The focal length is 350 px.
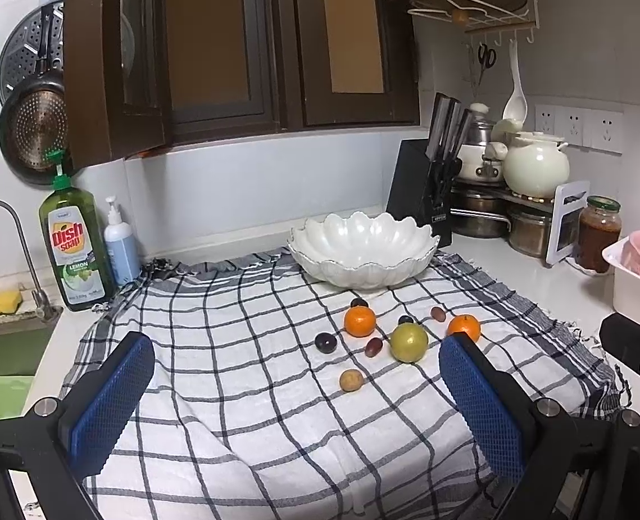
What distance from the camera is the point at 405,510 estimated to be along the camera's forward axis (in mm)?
315

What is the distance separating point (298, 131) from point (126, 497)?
771 millimetres

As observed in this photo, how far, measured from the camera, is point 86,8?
25.8 cm

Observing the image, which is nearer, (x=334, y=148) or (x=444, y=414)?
(x=444, y=414)

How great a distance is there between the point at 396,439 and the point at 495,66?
32.40 inches

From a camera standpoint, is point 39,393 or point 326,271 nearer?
point 39,393

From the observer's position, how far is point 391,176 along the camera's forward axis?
85.9 centimetres

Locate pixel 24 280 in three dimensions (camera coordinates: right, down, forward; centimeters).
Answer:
(-65.8, 6.2, 56.5)

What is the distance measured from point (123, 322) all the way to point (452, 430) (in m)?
0.505

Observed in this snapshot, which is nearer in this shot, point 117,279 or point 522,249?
point 117,279

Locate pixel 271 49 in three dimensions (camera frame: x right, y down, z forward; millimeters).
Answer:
(-112, -514, 727)

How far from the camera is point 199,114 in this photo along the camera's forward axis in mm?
749

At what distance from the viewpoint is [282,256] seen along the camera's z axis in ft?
2.422

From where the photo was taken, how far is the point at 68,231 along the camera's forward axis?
483 mm

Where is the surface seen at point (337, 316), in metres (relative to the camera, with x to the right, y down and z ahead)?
(0.028, 0.086, 0.523)

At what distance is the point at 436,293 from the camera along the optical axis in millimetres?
568

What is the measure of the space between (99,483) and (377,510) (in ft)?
0.919

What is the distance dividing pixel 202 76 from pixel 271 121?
0.699ft

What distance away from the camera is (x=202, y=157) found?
2.136ft

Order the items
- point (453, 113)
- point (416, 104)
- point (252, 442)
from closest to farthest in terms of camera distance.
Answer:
point (252, 442), point (453, 113), point (416, 104)

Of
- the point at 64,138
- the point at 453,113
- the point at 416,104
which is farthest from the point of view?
the point at 416,104

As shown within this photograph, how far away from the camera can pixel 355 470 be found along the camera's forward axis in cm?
27.5

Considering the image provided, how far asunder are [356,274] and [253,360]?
0.208m
